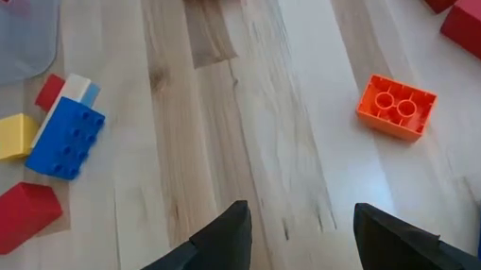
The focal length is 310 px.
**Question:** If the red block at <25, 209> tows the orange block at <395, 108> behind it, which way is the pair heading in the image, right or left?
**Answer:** left

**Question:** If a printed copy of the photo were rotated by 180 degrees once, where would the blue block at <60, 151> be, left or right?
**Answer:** right

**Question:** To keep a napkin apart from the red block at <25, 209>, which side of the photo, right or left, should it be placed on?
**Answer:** right

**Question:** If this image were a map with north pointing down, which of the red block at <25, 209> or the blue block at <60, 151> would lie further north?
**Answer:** the red block

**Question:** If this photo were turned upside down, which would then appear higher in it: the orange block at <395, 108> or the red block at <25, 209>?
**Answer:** the red block

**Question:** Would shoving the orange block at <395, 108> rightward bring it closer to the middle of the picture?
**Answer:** no

